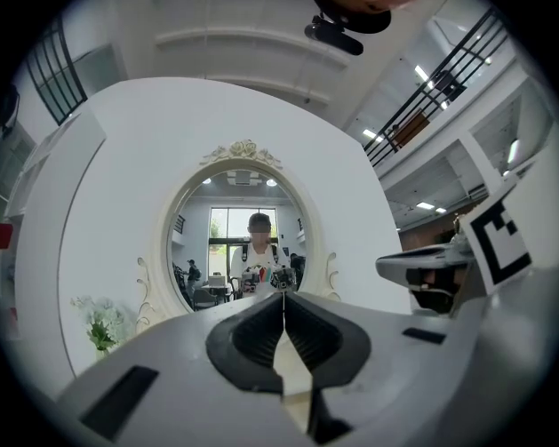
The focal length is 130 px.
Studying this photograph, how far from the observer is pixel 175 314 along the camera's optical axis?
26.0cm

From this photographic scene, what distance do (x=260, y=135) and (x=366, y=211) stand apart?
2.062 ft

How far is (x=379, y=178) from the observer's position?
88.94 inches

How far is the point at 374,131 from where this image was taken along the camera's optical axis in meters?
3.391

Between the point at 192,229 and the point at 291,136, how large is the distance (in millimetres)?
621

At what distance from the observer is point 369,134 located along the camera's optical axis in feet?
11.530

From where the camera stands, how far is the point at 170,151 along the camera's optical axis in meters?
0.407

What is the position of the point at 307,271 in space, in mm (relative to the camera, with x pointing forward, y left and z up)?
(407, -88, -153)

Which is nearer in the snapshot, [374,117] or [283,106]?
[283,106]

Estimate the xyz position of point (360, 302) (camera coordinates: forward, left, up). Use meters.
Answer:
(0.411, -0.302, -0.297)

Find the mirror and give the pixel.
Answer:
(240, 241)

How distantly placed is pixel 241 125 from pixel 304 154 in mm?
331

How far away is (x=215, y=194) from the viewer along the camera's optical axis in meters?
0.459

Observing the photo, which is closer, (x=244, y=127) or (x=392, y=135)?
(x=244, y=127)

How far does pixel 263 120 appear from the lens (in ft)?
1.994

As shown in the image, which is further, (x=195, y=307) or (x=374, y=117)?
(x=374, y=117)

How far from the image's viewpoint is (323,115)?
3571 millimetres

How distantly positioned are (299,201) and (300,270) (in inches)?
9.49
